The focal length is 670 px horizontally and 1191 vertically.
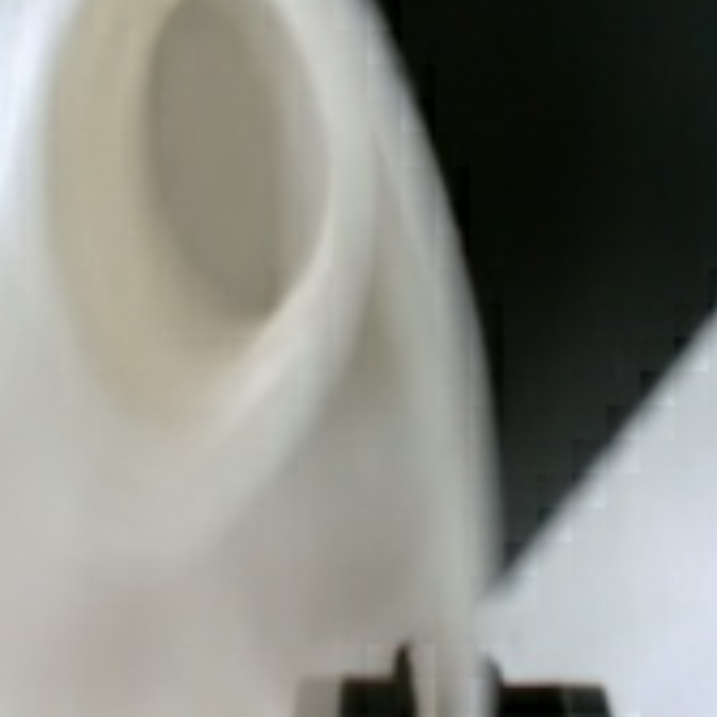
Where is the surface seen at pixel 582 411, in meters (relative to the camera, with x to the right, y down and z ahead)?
(0.034, 0.004, 0.099)

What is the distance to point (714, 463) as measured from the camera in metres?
0.099

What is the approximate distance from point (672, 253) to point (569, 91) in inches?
0.80

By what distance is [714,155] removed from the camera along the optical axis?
0.302 feet

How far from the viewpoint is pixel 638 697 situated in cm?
10.6

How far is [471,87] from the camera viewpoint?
92mm

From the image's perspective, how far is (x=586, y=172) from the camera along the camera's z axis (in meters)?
0.093

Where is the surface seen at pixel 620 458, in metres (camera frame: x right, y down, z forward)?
(0.040, 0.009, 0.100)

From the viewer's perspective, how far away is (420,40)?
0.092 m

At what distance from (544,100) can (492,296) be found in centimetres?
1.7

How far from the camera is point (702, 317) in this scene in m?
0.096

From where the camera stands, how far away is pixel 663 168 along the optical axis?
9.3 centimetres

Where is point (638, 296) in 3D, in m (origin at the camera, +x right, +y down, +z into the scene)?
(0.041, -0.005, 0.096)

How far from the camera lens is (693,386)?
0.098 metres

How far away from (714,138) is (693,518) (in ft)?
0.107
